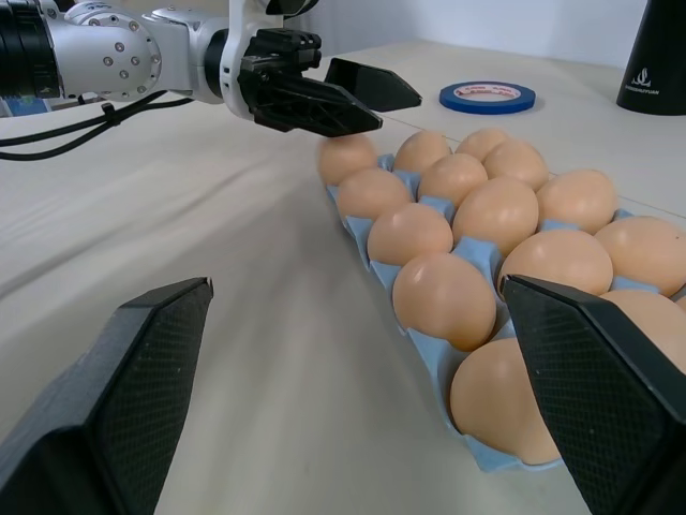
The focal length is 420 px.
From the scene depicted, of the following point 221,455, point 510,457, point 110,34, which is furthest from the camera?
point 110,34

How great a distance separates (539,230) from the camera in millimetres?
232

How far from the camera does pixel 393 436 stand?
166 millimetres

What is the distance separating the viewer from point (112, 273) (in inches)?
11.04

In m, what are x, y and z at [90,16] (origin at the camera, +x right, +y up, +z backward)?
(-0.147, 0.144, -0.251)

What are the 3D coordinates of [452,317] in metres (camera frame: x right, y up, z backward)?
(0.049, -0.025, -0.178)

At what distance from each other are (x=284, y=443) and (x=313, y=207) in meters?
0.200

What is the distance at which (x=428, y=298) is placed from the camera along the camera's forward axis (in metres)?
0.183

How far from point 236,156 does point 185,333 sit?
38.0 centimetres

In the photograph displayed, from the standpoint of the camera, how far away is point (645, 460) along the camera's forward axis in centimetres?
5.8

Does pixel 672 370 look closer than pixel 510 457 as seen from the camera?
Yes

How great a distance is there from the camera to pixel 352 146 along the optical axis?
290mm

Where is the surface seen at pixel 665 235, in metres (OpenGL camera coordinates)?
(0.148, 0.010, -0.188)

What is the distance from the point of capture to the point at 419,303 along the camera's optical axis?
18.5 centimetres

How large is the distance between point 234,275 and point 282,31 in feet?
0.542

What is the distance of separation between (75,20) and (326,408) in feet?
0.861

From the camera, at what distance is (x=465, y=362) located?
15.9 cm

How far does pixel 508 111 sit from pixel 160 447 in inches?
20.72

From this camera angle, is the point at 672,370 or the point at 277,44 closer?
the point at 672,370

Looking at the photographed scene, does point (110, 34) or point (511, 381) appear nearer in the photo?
point (511, 381)

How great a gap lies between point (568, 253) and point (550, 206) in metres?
0.062

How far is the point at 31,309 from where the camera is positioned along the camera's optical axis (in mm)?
254

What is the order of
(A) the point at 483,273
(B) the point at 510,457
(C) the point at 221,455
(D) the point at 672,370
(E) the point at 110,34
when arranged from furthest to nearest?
(E) the point at 110,34, (A) the point at 483,273, (C) the point at 221,455, (B) the point at 510,457, (D) the point at 672,370
